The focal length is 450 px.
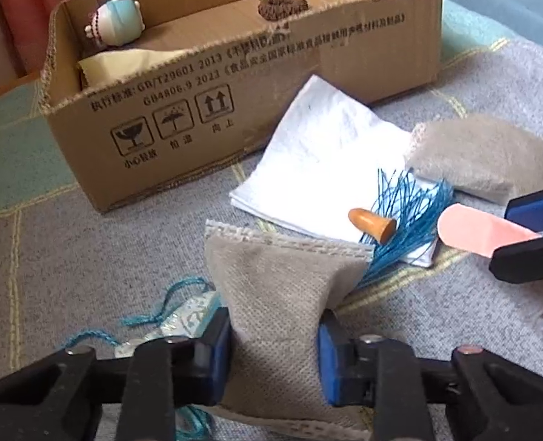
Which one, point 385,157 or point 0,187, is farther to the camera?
point 0,187

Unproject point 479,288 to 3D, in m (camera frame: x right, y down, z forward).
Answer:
(0.096, 0.032, 0.191)

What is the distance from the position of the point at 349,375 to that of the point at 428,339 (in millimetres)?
86

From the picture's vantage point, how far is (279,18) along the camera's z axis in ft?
1.205

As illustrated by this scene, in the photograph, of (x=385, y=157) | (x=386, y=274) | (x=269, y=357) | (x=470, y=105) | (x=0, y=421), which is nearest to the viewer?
(x=0, y=421)

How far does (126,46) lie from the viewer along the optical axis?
39.3 cm

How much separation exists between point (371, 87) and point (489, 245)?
149mm

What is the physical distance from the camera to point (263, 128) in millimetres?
265

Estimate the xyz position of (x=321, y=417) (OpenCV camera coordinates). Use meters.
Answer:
(0.016, 0.063, 0.133)

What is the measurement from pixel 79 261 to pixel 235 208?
9.2 centimetres

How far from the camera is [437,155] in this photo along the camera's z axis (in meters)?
0.230

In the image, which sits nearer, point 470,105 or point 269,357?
point 269,357

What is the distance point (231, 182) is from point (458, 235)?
5.37 inches

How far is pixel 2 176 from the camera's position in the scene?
0.990ft

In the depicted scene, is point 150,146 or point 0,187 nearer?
point 150,146

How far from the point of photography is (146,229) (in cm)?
24.1

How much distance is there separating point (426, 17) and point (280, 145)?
0.127 metres

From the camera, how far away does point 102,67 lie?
346 mm

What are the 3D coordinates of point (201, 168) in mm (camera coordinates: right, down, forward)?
(-42, -31, 266)

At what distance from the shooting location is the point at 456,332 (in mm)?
178

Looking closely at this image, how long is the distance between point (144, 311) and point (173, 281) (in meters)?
0.021

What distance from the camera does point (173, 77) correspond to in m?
0.218

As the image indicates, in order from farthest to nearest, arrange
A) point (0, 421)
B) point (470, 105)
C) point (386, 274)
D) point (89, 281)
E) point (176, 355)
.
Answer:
point (470, 105), point (89, 281), point (386, 274), point (176, 355), point (0, 421)
